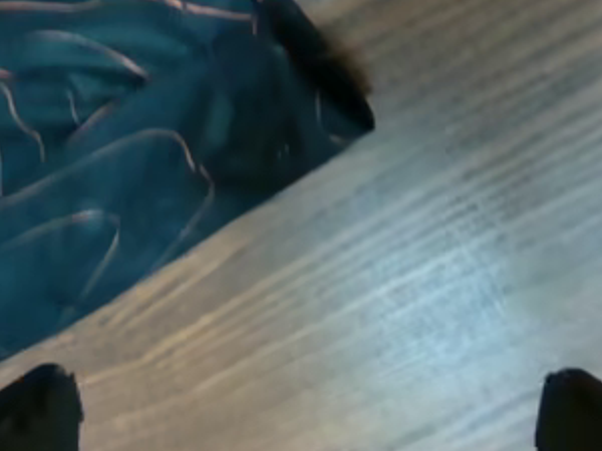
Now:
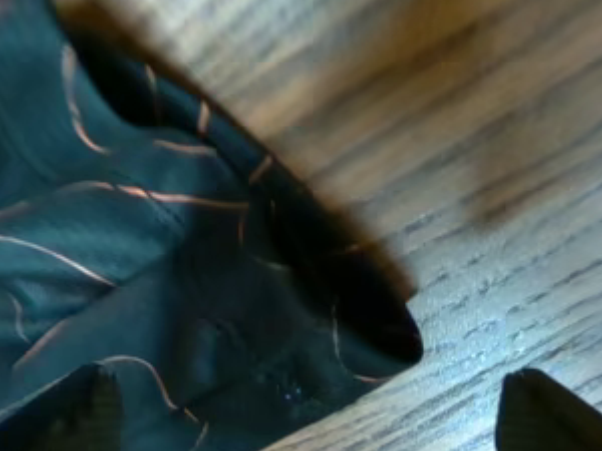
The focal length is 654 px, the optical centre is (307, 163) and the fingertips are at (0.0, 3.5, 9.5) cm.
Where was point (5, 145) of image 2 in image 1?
out of view
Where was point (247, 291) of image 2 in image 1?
[256, 80]
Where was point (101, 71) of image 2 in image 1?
out of view
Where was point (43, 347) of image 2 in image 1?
[92, 125]
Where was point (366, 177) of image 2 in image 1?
[341, 1]
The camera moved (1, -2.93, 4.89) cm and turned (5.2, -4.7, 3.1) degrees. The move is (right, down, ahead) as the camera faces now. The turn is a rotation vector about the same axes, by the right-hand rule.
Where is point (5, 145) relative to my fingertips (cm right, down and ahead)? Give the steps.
Same point in image 1: out of view, so can't triangulate
Depth ≈ 11.3 cm
Right of the camera = (x − centre x) × depth ÷ focal length = (5 − 307) × 11.3 ÷ 654 = -5.2 cm
Down from the camera = (y − centre y) × depth ÷ focal length = (145 − 163) × 11.3 ÷ 654 = -0.3 cm
Offset = (right, down, depth) − fingertips = (-5.2, -0.3, 11.3) − (0.0, 3.5, 9.5) = (-5.2, -3.8, 1.8) cm
Would the fingertips close on that exact spot? no
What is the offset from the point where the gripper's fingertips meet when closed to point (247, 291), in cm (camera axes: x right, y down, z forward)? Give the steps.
Same point in image 1: (256, 80)
Lens distortion: small
Without the rotation = (256, 80) rotated by (-5.2, 4.7, -3.1) degrees = (307, 141)
Shift in y = 141 − 291 = -150 px
Pixels from centre = 141 − 163 = -22 px
Depth = (focal length × move down − pixels from centre × move ahead) ÷ shift = (654 × (-2.93) − (-22) × 4.89) ÷ (-150) = (-1916.22 − (-107.58)) ÷ (-150) = -1808.64 ÷ (-150) = 12.1 cm
Right of the camera = (x − centre x) × depth ÷ focal length = (247 − 307) × 12.1 ÷ 654 = -1.1 cm
Down from the camera = (y − centre y) × depth ÷ focal length = (291 − 163) × 12.1 ÷ 654 = 2.4 cm
Offset = (right, down, depth) − fingertips = (-1.1, 2.4, 12.1) − (0.0, 3.5, 9.5) = (-1.1, -1.1, 2.6) cm
Would the fingertips close on that exact spot? no
